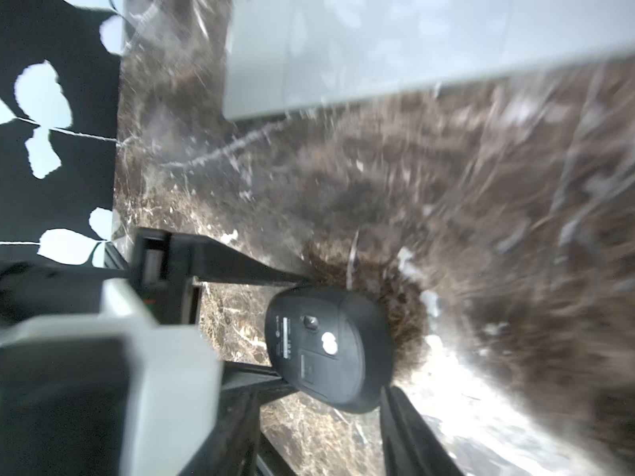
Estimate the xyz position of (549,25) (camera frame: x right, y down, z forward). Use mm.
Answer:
(90, -77, 105)

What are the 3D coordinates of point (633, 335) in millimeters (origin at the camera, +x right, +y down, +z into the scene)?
(108, 31, 90)

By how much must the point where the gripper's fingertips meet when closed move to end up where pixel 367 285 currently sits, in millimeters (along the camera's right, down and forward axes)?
(30, -26, 66)

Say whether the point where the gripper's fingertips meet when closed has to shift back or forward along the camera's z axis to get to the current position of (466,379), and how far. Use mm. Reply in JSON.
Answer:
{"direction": "forward", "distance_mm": 30}

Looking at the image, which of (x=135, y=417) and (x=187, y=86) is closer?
(x=135, y=417)

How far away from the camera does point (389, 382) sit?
0.131m

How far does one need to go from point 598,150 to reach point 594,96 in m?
0.018

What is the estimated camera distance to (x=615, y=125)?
0.309 ft

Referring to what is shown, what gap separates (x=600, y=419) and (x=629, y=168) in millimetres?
84

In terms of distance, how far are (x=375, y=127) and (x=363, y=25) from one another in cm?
5.8

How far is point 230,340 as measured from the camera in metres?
0.261

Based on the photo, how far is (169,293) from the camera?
0.130m

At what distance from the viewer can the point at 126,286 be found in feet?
0.392

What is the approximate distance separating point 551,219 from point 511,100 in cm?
4.9

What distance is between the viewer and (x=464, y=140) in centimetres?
12.6

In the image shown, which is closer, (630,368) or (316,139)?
(630,368)

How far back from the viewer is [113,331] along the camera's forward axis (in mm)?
80

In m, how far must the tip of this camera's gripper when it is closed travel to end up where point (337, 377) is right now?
0.040

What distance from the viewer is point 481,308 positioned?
12.1cm

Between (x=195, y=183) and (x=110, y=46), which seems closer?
(x=195, y=183)

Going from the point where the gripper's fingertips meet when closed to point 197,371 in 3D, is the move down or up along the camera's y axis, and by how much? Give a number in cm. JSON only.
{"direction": "up", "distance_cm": 2.0}

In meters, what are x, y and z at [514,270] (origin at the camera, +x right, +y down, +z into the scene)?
(0.084, 0.013, 0.113)

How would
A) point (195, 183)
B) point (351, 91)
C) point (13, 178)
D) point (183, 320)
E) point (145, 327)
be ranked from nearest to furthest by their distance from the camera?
point (145, 327) → point (183, 320) → point (351, 91) → point (195, 183) → point (13, 178)

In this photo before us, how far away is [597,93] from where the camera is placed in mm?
97

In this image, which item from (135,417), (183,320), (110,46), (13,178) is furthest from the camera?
(110,46)

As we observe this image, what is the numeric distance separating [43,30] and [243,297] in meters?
0.603

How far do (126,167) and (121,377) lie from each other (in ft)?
1.829
